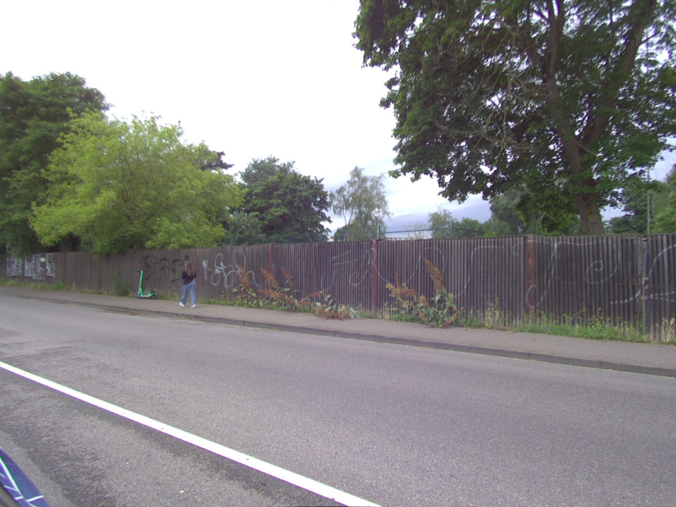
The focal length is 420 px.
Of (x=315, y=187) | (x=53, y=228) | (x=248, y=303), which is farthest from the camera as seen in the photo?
(x=315, y=187)

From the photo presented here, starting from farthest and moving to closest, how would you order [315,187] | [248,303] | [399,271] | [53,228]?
[315,187]
[53,228]
[248,303]
[399,271]

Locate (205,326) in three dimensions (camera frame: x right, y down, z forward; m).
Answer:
(-3.47, 1.85, 10.98)

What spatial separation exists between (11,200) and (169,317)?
660 inches

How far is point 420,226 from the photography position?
15723mm

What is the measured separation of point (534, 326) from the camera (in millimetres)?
8962

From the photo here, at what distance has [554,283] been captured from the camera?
9.01 m

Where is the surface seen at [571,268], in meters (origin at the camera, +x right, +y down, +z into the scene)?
(4.85, 0.31, 8.82)

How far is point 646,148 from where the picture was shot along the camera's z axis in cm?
1313

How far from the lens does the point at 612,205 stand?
1908 centimetres

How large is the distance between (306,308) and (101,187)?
1114 cm

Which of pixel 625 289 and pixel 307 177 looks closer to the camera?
pixel 625 289

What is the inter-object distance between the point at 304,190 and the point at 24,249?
43398 millimetres

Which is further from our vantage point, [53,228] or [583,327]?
[53,228]

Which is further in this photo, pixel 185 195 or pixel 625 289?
pixel 185 195

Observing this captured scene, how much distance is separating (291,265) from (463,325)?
587 cm

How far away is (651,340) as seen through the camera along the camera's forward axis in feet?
25.5

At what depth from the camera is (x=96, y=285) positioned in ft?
69.2

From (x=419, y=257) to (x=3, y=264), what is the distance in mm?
33530

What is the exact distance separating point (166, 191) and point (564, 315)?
16647 mm

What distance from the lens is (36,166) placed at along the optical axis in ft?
69.3

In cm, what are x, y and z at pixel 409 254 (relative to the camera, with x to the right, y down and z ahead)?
(185, 3, 1100)

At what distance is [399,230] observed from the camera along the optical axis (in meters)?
16.3
